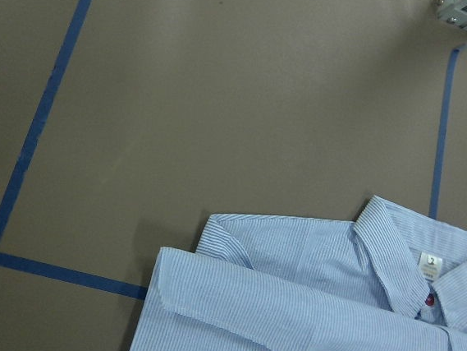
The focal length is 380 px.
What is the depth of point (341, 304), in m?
0.317
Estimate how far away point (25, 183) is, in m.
0.307
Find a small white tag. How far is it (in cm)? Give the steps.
Position in the image: (429, 263)
Edges: (427, 279), (432, 255)
Apparent size = √((432 − 427)² + (279 − 255)²) = 25 px
Physical size ≈ 2.5 cm
Depth = focal length × physical size ÷ apparent size = 380 × 2.5 ÷ 25 = 38.0 cm
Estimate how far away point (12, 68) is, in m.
0.318
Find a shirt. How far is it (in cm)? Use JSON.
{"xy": [363, 261], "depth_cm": 36.5}
